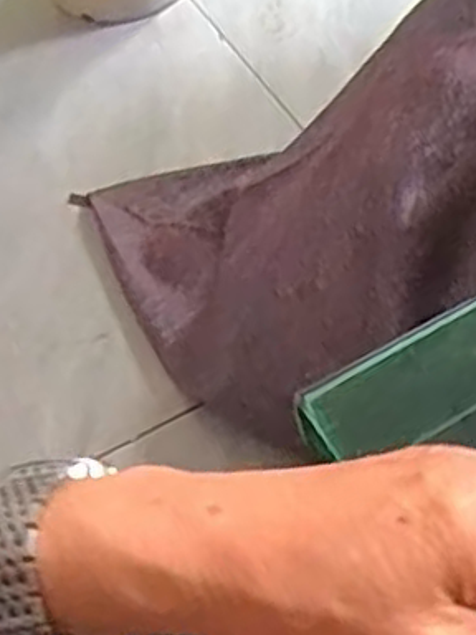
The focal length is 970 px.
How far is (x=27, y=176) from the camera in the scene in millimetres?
1153

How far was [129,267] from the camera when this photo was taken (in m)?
1.036

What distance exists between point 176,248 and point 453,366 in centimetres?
57.2

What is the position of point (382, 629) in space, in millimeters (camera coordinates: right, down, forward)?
(38, 82, 254)

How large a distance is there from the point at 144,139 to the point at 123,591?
95.4cm

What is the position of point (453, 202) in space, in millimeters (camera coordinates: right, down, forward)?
(144, -77, 639)

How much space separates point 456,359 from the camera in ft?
1.618

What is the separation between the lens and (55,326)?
3.393 ft

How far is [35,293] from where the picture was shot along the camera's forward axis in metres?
1.051

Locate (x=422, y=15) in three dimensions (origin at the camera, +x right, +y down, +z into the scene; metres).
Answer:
(0.159, -0.260, 0.826)

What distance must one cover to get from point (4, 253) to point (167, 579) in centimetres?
85.6

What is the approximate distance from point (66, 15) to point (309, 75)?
322 millimetres

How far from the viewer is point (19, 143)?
1.173m

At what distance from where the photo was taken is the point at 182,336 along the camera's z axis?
3.242 feet

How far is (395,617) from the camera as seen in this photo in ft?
0.833

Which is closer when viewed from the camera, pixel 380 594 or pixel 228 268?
pixel 380 594

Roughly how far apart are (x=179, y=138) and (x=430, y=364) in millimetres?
746

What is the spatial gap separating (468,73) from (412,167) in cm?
8.7

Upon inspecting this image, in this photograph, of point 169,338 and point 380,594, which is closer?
point 380,594

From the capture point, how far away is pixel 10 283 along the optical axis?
3.471 ft
